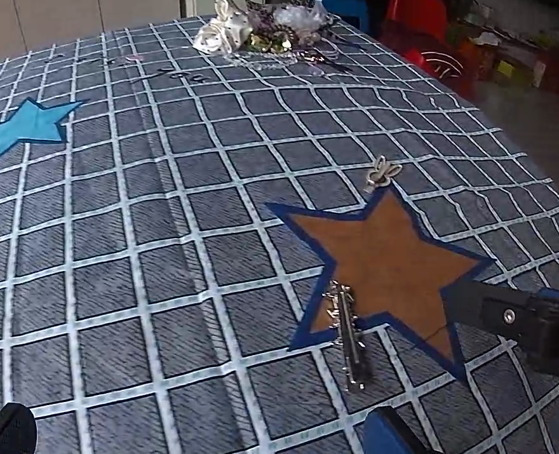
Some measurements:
1. Depth reading at the spot at pixel <422, 345>? [inches] Answer in JSON.
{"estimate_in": 7.8}
2. Depth reading at the spot at pixel <318, 31>? [inches] Answer in JSON.
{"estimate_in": 20.1}
3. Depth reading at the spot at pixel <330, 91>? [inches] Answer in JSON.
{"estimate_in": 15.7}
4. Depth reading at the spot at pixel <369, 301>? [inches] Answer in JSON.
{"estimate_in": 8.4}
